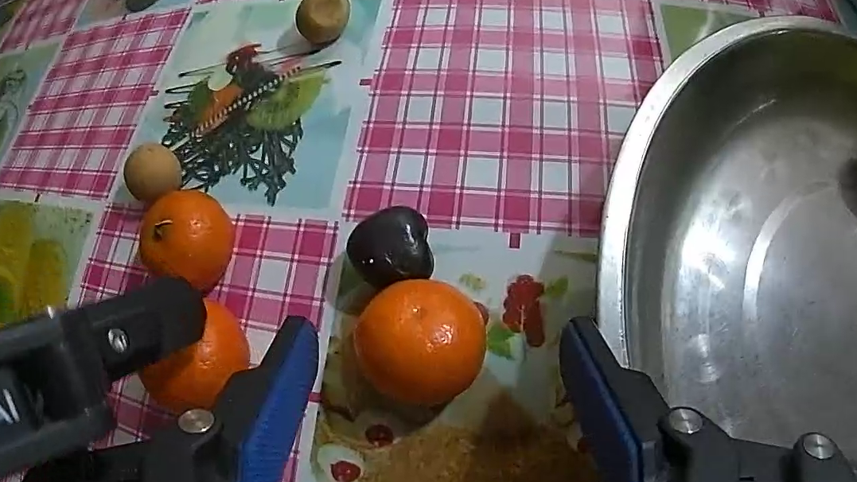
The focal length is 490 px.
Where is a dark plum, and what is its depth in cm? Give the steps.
Pixel: (391, 246)
Endpoints: (348, 258), (428, 237)
Size in the image = sqrt((428 - 348)^2 + (258 - 237)^2) = 83 px
True size ≈ 2.5 cm
Depth = focal length * true size / size in the image = 490 * 2.5 / 83 = 14.8 cm
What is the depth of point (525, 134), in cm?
17.8
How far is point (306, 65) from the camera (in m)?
0.21
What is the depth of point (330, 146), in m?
0.19
